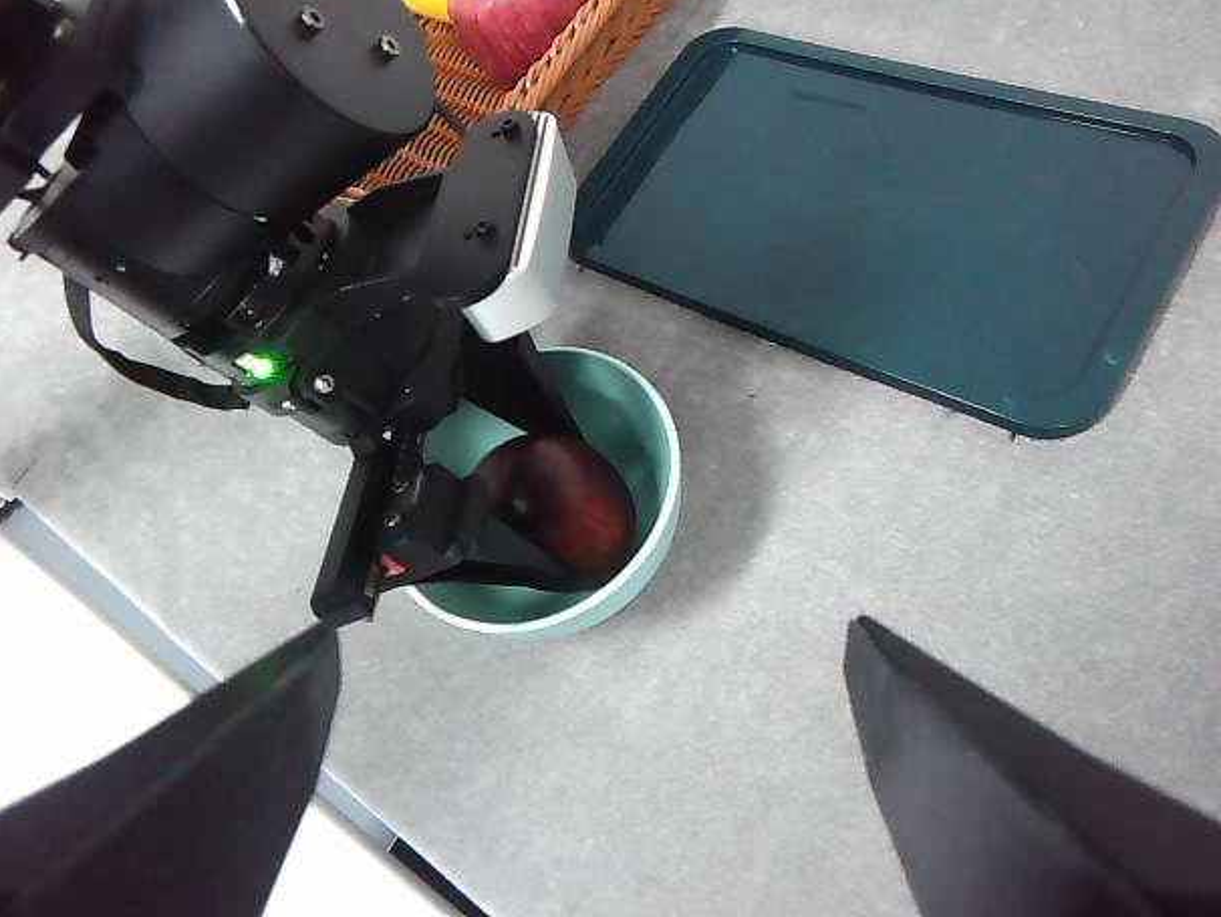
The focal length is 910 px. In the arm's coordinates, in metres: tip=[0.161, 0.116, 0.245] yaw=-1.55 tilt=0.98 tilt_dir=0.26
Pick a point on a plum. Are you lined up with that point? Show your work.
Plum: at (573, 504)
Spot straight below the gripper: (815, 867)
Offset right in the image ≈ -0.064 m
Offset up in the image ≈ 0.113 m
Image right, in the arm's axes = (cos(yaw), sin(yaw)) = (cos(-1.55), sin(-1.55)) = (0.021, -1.000)
Image up, in the arm's axes = (-sin(yaw), cos(yaw)) = (1.000, 0.021)
Move = offset right * image right + offset up * image up = -0.064 * (0.021, -1.000) + 0.113 * (1.000, 0.021) = (0.112, 0.066) m
Target = tip + move = (0.161, 0.116) + (0.112, 0.066) = (0.273, 0.182) m
Distance to move = sqrt(0.112^2 + 0.066^2) = 0.130 m
Lined up (within 0.02 m)? 0.130 >= 0.02, so no
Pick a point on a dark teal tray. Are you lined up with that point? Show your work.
Dark teal tray: at (899, 214)
Spot straight below the gripper: (815, 867)
Offset right in the image ≈ 0.072 m
Offset up in the image ≈ 0.264 m
Image right, in the arm's axes = (cos(yaw), sin(yaw)) = (cos(-1.55), sin(-1.55)) = (0.021, -1.000)
Image up, in the arm's axes = (-sin(yaw), cos(yaw)) = (1.000, 0.021)
Move = offset right * image right + offset up * image up = 0.072 * (0.021, -1.000) + 0.264 * (1.000, 0.021) = (0.266, -0.066) m
Target = tip + move = (0.161, 0.116) + (0.266, -0.066) = (0.427, 0.050) m
Distance to move = sqrt(0.266^2 + (-0.066)^2) = 0.274 m
Lined up (within 0.02 m)? 0.274 >= 0.02, so no
